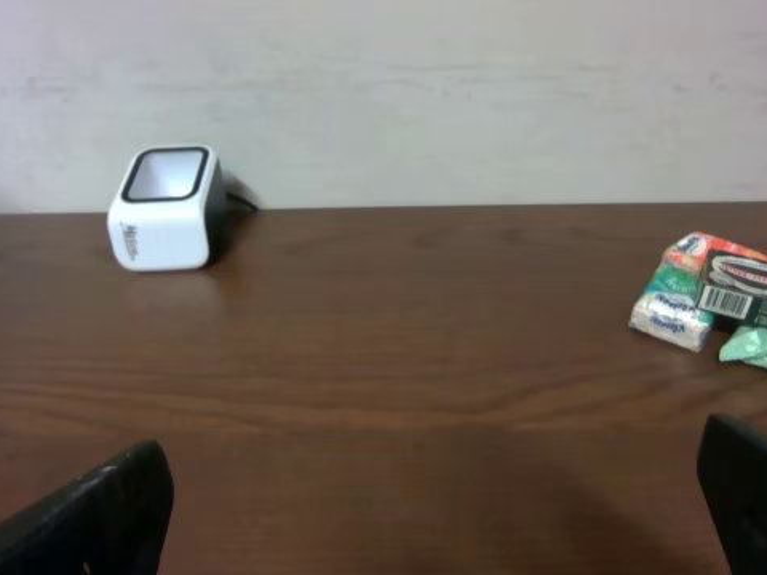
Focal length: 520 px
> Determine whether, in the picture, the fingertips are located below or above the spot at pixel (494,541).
above
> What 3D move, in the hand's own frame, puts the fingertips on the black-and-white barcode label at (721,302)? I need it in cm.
right by 21 centimeters, down by 9 centimeters, forward by 26 centimeters
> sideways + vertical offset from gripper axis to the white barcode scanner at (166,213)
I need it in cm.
left by 23 centimeters, down by 6 centimeters
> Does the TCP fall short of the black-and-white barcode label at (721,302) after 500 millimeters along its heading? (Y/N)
N
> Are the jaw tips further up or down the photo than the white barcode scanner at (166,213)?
down
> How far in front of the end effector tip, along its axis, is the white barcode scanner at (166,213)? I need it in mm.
approx. 375 millimeters
